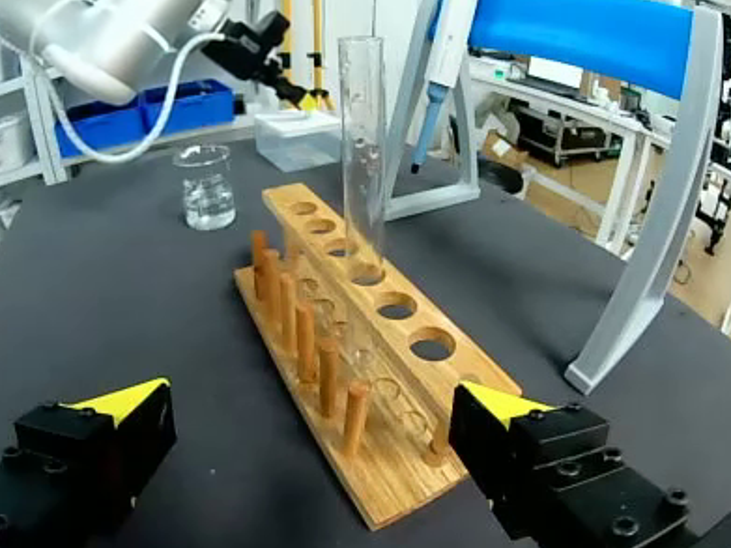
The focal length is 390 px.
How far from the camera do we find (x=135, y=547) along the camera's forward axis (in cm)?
14.7

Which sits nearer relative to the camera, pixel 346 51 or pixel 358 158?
pixel 346 51

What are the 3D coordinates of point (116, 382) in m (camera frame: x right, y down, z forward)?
(-0.176, 0.082, 0.237)

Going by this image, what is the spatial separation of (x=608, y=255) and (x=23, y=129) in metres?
2.096

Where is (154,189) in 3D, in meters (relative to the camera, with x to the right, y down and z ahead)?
(-0.306, -0.121, 0.507)

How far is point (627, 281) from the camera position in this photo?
221mm

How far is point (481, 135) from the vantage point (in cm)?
234.5

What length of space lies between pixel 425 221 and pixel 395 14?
8.395 ft

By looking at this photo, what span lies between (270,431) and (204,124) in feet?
5.572

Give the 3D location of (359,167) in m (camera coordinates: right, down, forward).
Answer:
(-0.002, -0.049, 0.179)

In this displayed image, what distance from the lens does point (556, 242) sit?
425mm

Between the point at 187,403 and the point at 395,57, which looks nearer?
the point at 187,403

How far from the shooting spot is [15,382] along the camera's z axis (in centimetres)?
21.3

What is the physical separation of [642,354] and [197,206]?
1.531 ft

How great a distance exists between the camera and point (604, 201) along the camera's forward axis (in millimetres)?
2484

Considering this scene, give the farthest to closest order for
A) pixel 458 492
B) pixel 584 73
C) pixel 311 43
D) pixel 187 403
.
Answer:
pixel 311 43
pixel 584 73
pixel 187 403
pixel 458 492

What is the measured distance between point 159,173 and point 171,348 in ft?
1.345

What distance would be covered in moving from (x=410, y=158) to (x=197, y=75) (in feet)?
6.272

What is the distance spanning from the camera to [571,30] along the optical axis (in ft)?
0.741

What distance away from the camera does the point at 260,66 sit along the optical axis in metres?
0.464

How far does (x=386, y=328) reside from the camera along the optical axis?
0.185m

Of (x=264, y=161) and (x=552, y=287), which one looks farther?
(x=264, y=161)

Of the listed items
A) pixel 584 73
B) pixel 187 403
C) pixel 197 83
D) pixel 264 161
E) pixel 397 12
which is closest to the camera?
pixel 187 403
